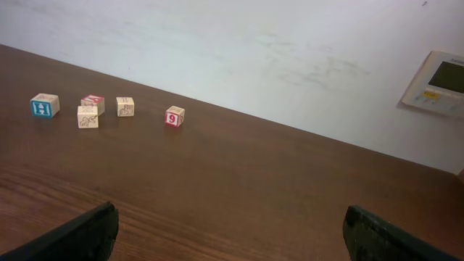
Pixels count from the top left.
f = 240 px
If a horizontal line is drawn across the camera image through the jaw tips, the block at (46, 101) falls above it.
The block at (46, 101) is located 18 in from the end effector's fingertips.
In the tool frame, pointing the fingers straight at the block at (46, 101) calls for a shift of 13 in to the left and 2 in down.
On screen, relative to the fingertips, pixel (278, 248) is lower.
